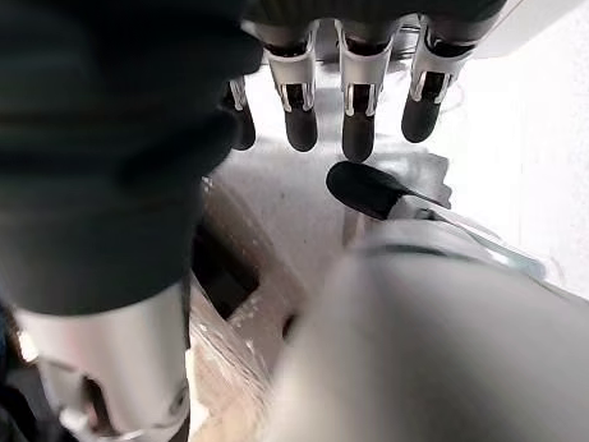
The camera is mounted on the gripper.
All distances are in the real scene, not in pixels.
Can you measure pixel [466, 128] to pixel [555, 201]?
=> approx 164 millimetres
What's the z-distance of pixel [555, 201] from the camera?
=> Roughly 578 millimetres from the viewpoint.
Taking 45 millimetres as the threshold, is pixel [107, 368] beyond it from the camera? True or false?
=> True
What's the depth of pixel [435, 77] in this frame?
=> Roughly 147 millimetres from the viewpoint.
